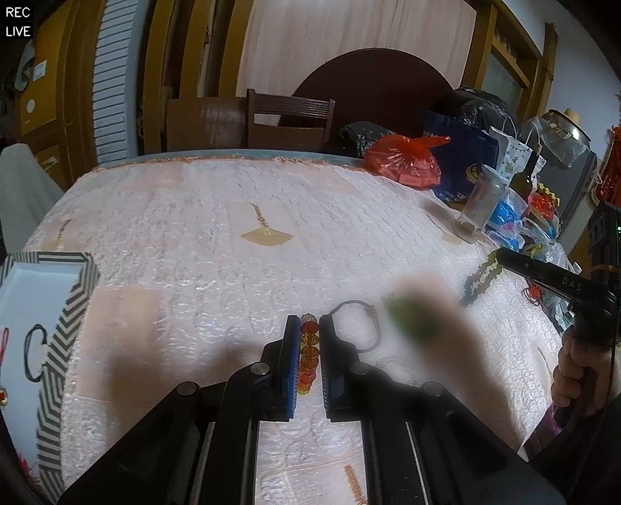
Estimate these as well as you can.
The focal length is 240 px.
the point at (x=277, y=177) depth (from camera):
48.7 centimetres
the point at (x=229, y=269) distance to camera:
27.3 centimetres
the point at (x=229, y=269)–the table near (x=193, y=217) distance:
13.0 centimetres
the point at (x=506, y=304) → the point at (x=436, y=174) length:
42.6 centimetres
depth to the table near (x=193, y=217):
33.5 centimetres
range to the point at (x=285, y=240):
33.5 centimetres
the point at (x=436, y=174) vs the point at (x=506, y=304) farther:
The point at (x=436, y=174)
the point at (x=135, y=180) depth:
39.2 centimetres
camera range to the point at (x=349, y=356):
8.6 centimetres
